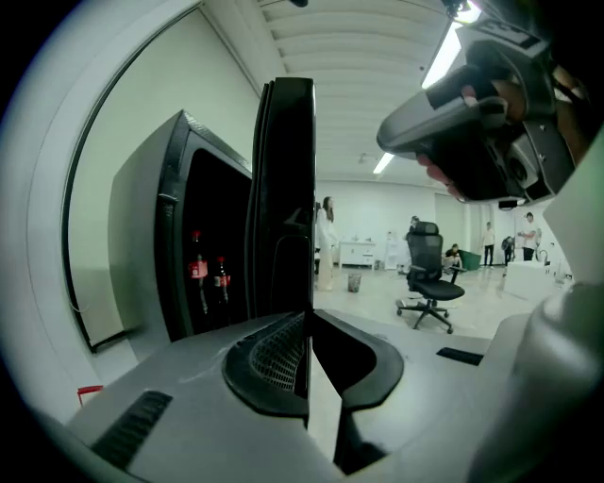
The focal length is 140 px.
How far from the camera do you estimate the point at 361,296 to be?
2.085 metres

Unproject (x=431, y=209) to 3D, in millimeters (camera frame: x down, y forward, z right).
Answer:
(-1048, 3821, 4292)

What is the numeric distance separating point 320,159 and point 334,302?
3.544m

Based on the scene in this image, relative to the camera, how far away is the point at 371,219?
4.074 metres

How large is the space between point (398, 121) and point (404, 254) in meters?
4.835

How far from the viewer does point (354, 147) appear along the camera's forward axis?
2.877 metres

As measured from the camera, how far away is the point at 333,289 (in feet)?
7.998

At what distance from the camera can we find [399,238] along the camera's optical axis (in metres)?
3.906

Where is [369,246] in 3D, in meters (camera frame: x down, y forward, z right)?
(0.172, 3.935, 1.885)

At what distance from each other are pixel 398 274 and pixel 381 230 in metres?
1.377

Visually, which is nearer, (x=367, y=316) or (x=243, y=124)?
(x=243, y=124)

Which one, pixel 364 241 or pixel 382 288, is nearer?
pixel 382 288

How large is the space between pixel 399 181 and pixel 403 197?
1.755ft

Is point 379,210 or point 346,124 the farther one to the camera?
point 379,210

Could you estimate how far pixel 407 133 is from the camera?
7.2 centimetres

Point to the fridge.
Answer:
(156,237)

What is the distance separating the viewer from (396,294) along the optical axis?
2069mm

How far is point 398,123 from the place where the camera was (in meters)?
0.072
